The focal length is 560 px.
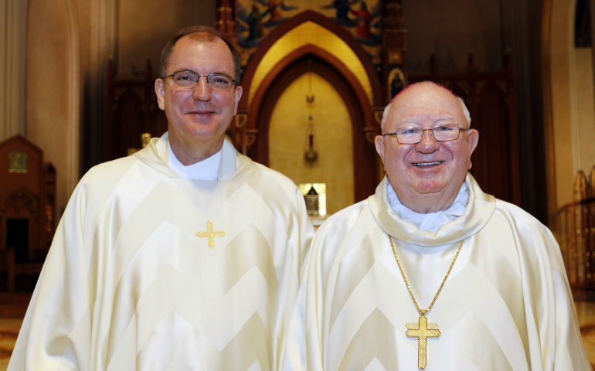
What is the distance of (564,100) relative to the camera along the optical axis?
11.0 m

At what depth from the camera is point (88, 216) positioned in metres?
2.49

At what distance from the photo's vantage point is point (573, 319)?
208 cm

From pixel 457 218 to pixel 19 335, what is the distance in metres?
1.88

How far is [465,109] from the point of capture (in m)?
2.32

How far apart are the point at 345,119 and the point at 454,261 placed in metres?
9.36

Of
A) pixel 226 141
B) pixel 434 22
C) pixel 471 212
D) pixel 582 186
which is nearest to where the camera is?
pixel 471 212

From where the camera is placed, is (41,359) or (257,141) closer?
(41,359)

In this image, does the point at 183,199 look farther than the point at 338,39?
No

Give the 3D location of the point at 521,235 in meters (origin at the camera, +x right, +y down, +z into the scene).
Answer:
(0.88, 0.20, 2.23)

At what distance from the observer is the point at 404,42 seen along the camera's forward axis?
10.2 metres

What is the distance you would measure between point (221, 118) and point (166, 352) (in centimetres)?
104

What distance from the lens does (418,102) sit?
2270 millimetres

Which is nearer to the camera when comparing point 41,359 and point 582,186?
point 41,359

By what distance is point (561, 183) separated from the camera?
10922 mm

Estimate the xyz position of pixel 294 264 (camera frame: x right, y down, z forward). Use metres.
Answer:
(-0.01, 0.38, 2.68)

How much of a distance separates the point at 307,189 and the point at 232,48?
3.33m

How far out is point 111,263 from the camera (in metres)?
2.47

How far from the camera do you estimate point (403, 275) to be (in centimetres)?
228

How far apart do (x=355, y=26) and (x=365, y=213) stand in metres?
8.85

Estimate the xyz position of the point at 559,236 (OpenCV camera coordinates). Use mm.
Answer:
(5014, 967, 10758)

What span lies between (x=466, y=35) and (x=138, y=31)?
7061 millimetres

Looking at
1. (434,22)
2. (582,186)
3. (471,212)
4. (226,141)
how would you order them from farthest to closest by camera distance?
(434,22), (582,186), (226,141), (471,212)
